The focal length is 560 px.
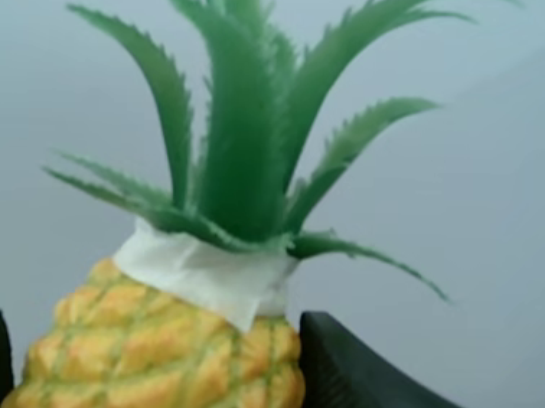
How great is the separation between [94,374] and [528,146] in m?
0.345

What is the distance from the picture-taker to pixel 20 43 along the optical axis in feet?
1.078

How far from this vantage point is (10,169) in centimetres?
35.1

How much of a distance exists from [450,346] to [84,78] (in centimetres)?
31.9

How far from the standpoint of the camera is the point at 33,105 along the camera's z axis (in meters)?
0.339

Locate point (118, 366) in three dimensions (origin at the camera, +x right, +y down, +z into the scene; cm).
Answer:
(-2.6, 2.7, 9.2)

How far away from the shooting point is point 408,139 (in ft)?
1.199

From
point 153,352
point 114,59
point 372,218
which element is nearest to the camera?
point 153,352

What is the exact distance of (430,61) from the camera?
0.351 meters

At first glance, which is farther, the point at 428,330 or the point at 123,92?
the point at 428,330

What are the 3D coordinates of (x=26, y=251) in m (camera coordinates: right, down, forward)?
(-0.170, 0.033, 0.373)

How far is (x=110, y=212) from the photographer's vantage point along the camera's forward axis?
0.368 metres

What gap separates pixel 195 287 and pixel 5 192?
305 mm

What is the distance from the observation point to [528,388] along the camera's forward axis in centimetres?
44.3

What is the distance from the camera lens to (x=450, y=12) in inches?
13.26

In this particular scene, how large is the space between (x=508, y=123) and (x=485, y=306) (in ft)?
0.433

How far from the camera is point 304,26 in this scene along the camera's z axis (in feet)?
1.115

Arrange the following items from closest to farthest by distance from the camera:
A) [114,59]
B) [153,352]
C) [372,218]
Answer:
[153,352]
[114,59]
[372,218]

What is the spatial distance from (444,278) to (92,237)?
0.245 metres

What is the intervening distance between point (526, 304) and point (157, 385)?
0.380 meters

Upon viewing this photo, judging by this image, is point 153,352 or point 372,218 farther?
point 372,218

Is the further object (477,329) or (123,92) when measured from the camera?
(477,329)

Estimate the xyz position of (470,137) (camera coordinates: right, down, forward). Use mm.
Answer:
(125, -43, 368)
